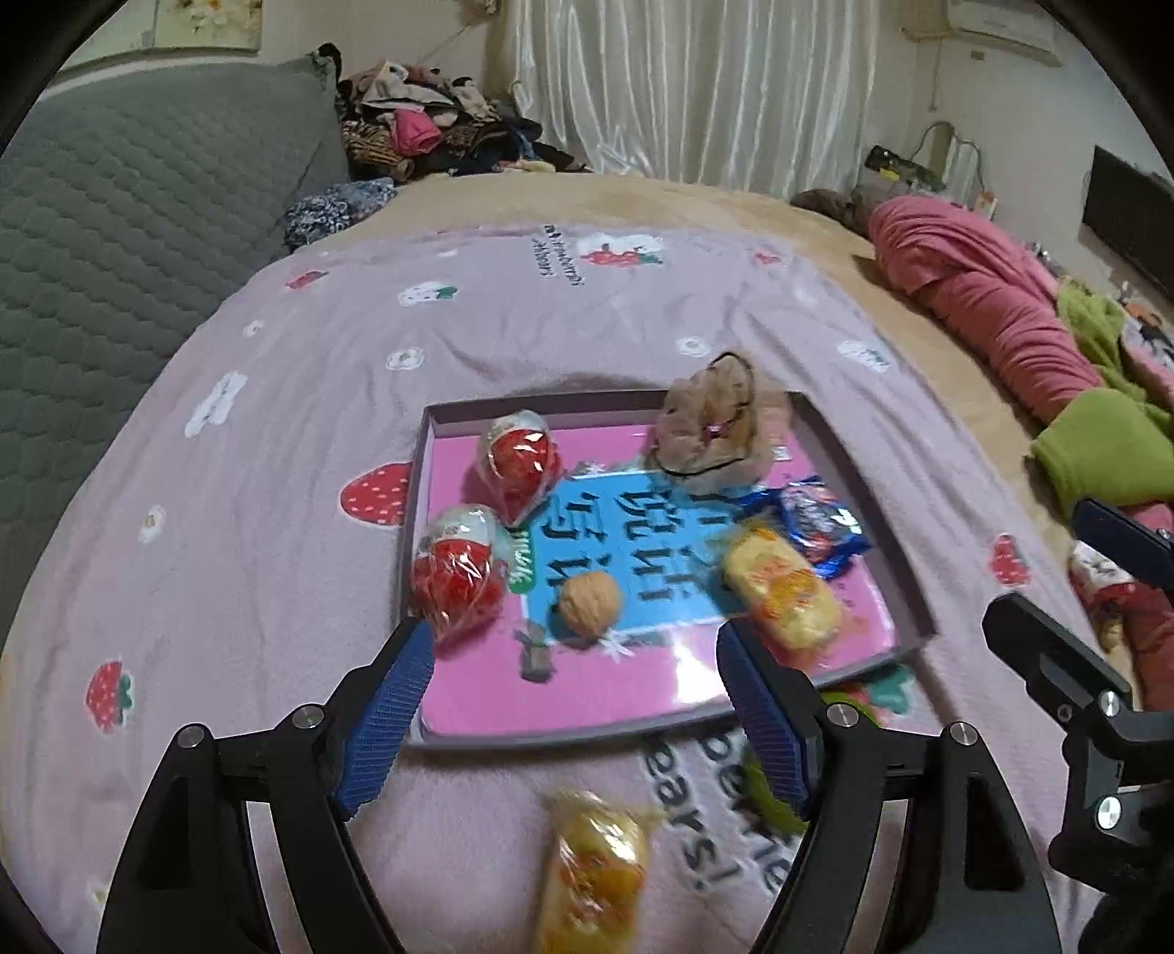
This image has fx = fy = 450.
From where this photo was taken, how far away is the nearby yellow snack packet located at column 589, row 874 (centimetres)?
14 cm

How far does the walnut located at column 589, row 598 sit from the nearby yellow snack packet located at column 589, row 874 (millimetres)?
134 mm

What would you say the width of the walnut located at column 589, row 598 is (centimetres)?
3 cm

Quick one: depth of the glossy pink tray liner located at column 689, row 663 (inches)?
9 in

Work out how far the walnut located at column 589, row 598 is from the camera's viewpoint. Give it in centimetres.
22 cm

